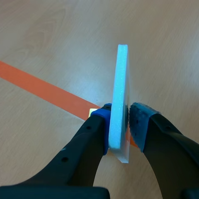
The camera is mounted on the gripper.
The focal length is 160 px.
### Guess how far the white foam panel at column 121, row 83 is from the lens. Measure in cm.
Its depth is about 9.1 centimetres.

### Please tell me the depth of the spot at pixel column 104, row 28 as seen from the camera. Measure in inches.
Close to 8.6 inches.

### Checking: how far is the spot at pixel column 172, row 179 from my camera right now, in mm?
Maybe 73 millimetres.

